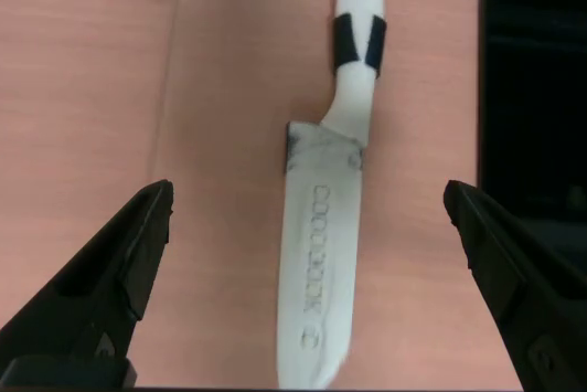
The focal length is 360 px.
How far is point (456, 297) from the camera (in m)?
0.23
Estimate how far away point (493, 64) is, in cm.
24.7
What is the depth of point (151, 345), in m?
0.21
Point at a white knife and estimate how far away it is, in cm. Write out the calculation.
Location: (326, 144)
Edge pixels: (285, 188), (360, 197)
Size in pixels = sqrt((360 - 285)^2 + (197 - 188)^2) = 76 px
True size ≈ 4.5 cm
Distance from the camera = focal length * true size / size in pixels = 360 * 4.5 / 76 = 21.3 cm
